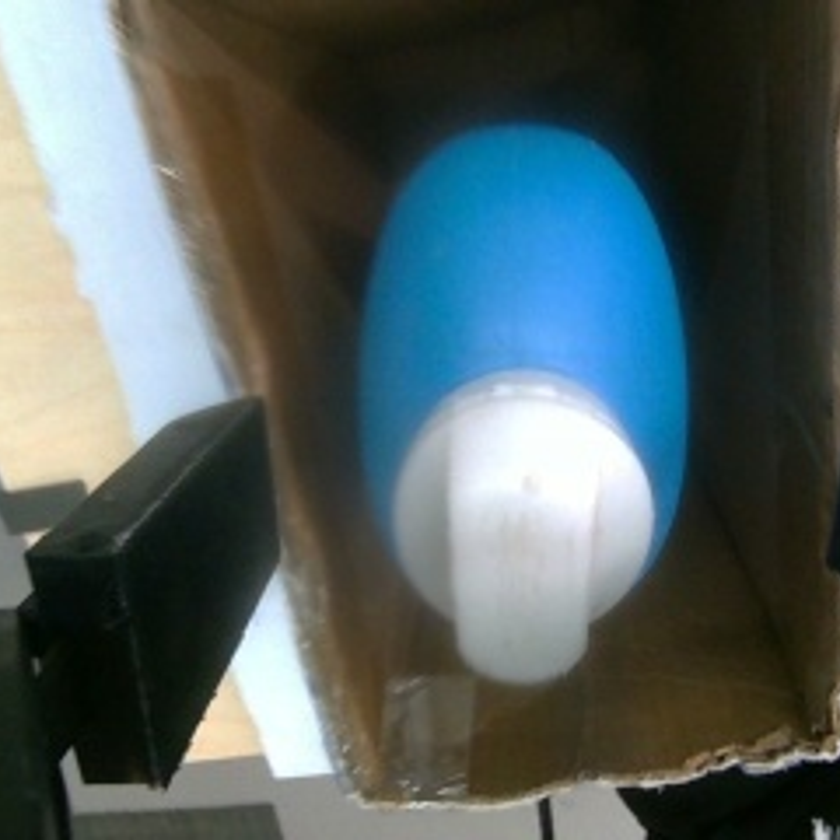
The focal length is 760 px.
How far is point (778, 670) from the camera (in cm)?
16.1
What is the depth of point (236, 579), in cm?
9.1
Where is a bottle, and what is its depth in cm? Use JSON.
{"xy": [523, 341], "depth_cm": 10.6}
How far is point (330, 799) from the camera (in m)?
1.245
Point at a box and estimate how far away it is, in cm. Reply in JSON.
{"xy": [302, 92], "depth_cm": 17.0}
